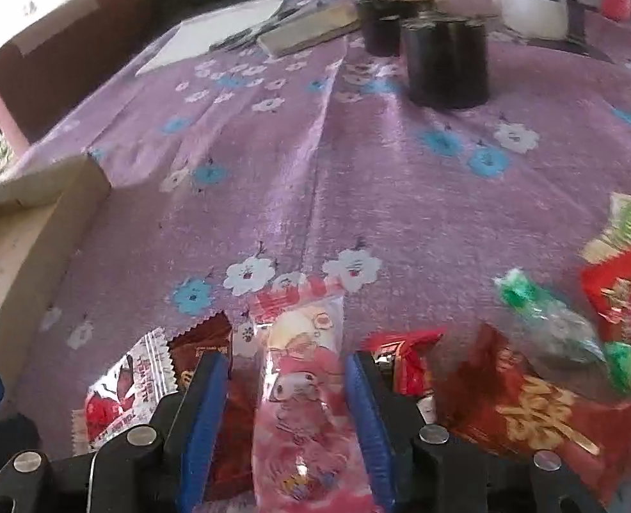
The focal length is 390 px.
Please tell me the depth of the pink cartoon packet @ <306, 407> as seen from the camera.
4.8 inches.
Length of the straight line joining the pink cartoon packet @ <306, 407> and the surface at <493, 150>?
6.6 inches.
What is the depth value of the surface at <363, 510>?
3.9 inches.
What's the depth to the surface at <493, 150>?
7.8 inches.
Estimate the camera's range to the surface at <200, 104>.
13.1 inches.
The surface at <388, 394> — depth?
3.8 inches.
At what distance from the camera does the surface at <509, 78> appear?
9.3 inches.
Does the camera see the surface at <518, 233> at a greater distance than the surface at <456, 9>?
Nope.
